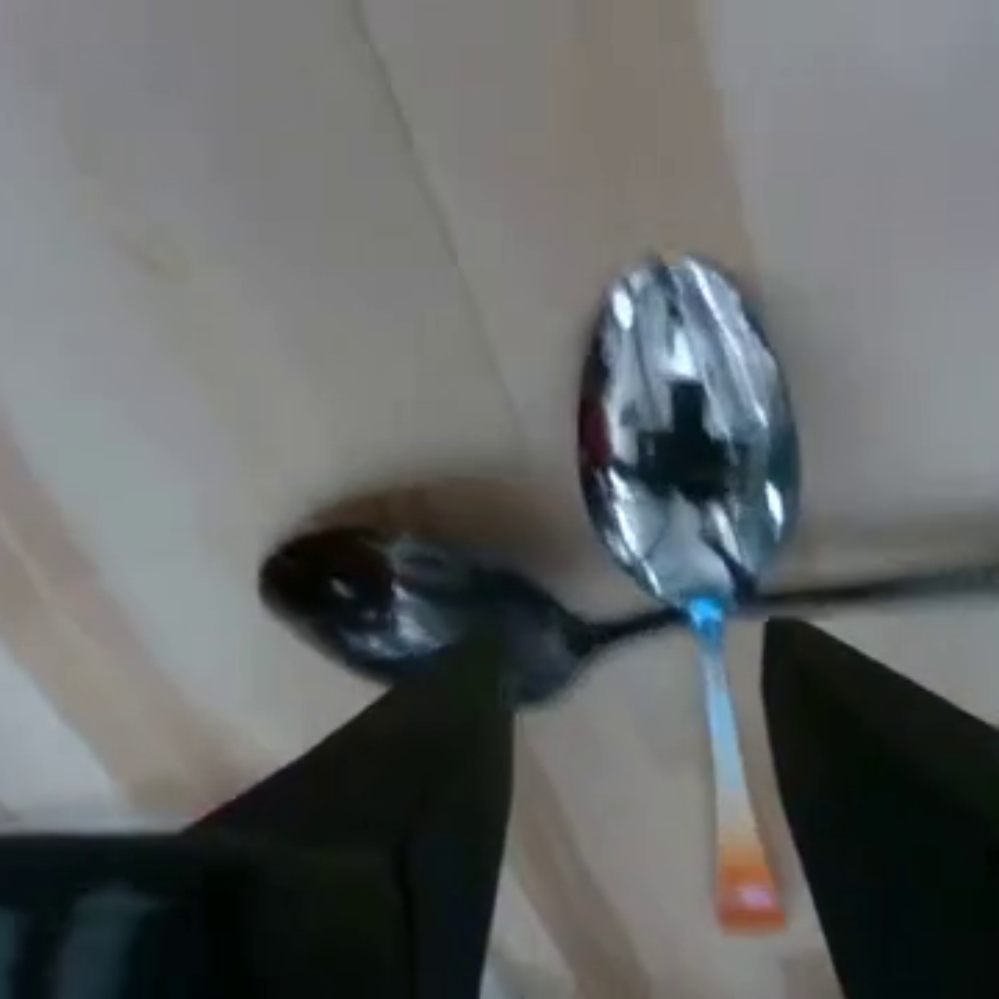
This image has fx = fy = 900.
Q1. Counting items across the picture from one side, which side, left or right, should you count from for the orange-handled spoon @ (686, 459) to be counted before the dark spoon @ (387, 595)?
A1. right

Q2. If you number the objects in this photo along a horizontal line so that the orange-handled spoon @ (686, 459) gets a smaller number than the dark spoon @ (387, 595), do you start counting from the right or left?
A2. right

